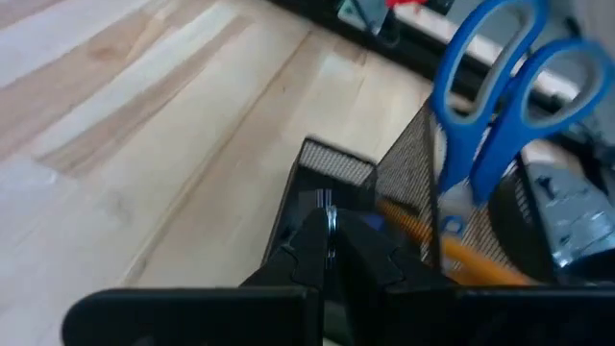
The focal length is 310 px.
pixel (349, 139) depth (from camera)	10.6 inches
the orange pencil seen at (452, 244) depth (from camera)	5.3 inches
pixel (416, 208) depth (from camera)	6.1 inches
the blue-handled scissors seen at (500, 86) depth (from camera)	5.9 inches
pixel (153, 285) depth (from camera)	6.5 inches
pixel (118, 95) depth (from camera)	8.9 inches
foreground pick, pixel (310, 254) vs pixel (195, 151)	pixel (310, 254)
